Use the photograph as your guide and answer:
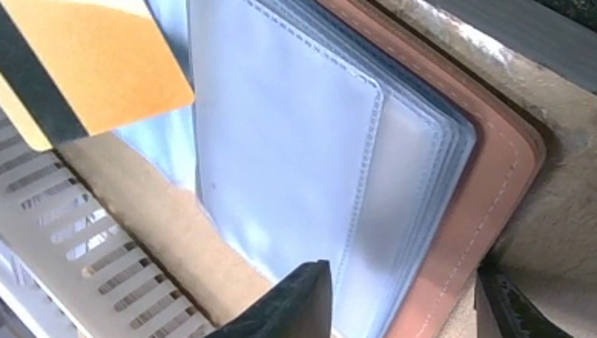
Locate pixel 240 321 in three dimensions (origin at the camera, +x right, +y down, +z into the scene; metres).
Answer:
(-0.009, 0.025, 0.111)

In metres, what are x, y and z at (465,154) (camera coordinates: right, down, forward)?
(0.030, -0.003, 0.115)

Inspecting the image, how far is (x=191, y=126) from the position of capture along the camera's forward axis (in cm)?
18.5

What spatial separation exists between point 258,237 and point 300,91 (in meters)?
0.06

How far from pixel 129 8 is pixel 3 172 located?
164mm

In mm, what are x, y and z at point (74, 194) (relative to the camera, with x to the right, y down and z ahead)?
(-94, 11, 309)

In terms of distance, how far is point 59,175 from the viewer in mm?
311

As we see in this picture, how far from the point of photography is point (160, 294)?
294 mm

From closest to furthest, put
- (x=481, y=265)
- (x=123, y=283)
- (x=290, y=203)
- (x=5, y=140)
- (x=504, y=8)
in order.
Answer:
1. (x=504, y=8)
2. (x=481, y=265)
3. (x=290, y=203)
4. (x=123, y=283)
5. (x=5, y=140)

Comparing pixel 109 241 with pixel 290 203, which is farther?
pixel 109 241

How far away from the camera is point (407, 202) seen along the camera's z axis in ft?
0.42

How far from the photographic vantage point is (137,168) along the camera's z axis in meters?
0.26

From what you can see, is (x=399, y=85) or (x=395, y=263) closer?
(x=399, y=85)

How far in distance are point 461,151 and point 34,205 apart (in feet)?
0.75

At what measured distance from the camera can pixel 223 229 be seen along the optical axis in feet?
0.66

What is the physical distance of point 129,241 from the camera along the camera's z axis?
0.999 ft

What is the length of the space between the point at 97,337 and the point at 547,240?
0.651 ft

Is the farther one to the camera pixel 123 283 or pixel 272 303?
pixel 123 283

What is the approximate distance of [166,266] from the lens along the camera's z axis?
0.988 ft

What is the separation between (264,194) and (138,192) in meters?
0.12

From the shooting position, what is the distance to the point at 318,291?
13.1 centimetres

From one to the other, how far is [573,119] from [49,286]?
0.747ft

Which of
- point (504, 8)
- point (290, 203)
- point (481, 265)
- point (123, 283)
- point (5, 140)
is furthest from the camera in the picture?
point (5, 140)
